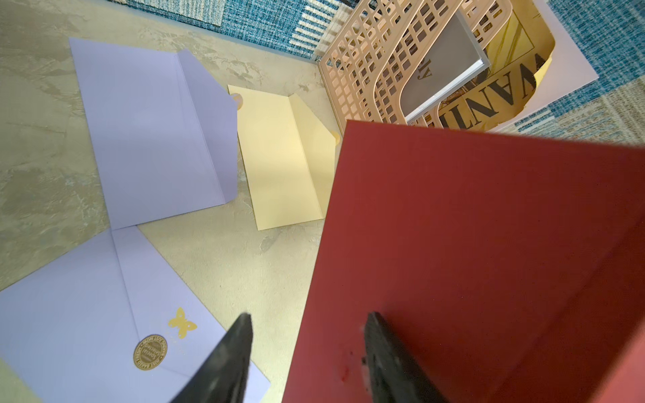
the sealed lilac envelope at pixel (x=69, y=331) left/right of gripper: Left
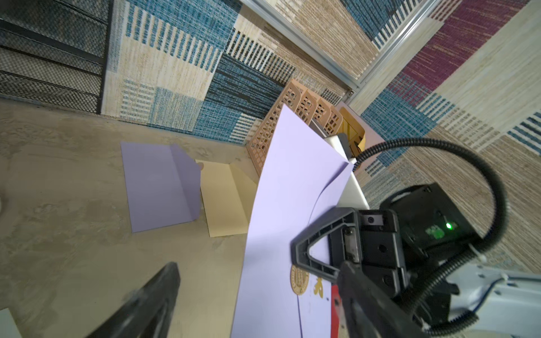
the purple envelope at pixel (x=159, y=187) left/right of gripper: Left
